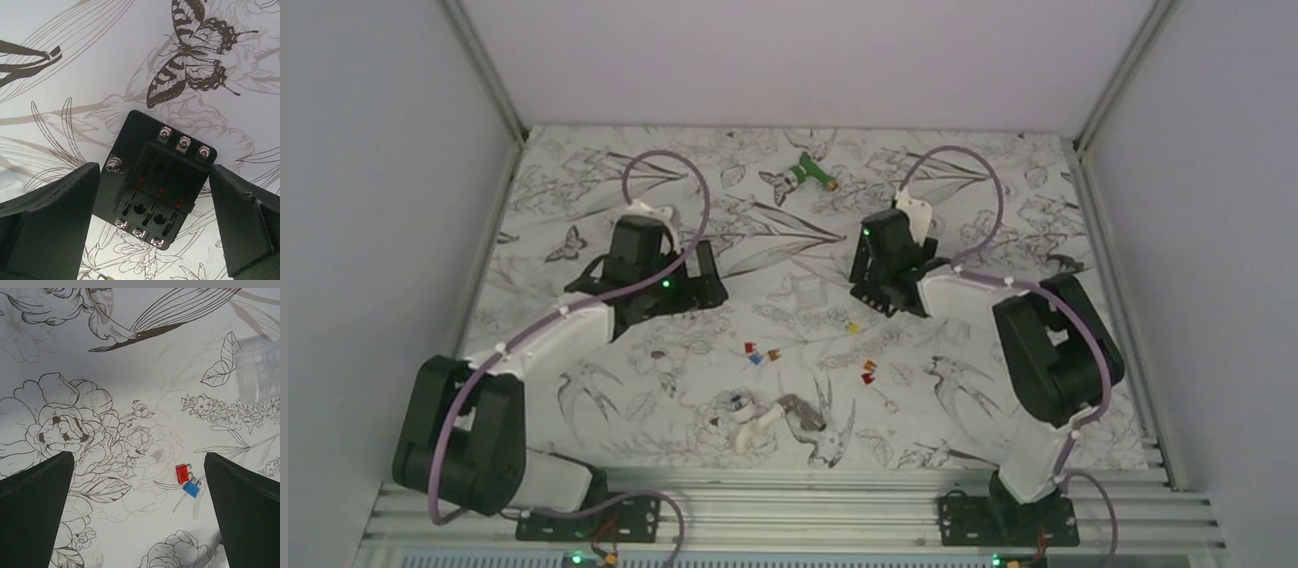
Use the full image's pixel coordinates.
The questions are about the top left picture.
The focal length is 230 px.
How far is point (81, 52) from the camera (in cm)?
17.2
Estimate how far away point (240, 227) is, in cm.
9.7
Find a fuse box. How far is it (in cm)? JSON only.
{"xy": [158, 180], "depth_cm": 15.3}
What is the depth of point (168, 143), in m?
0.159
